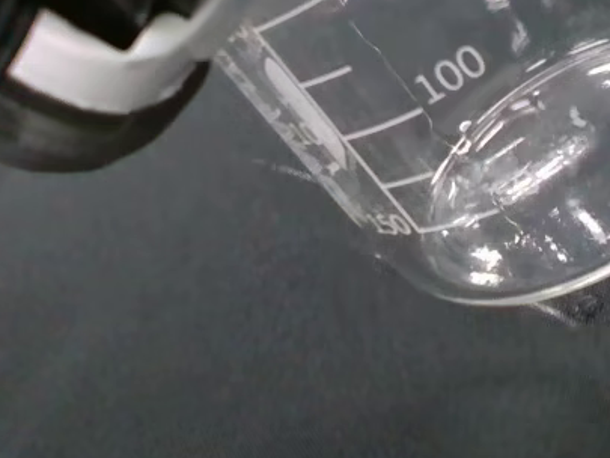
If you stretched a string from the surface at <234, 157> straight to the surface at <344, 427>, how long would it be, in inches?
It comes to 4.9 inches.
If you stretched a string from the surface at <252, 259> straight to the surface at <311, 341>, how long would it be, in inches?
It comes to 1.7 inches.
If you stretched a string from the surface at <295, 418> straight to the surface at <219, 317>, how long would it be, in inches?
It comes to 1.9 inches.
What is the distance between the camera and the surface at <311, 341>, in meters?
Roughly 0.222 meters.
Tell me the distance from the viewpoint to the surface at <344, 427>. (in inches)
Maybe 7.8 inches.
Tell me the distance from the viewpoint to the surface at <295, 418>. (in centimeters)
The surface at <295, 418> sits about 20.8 centimeters away.
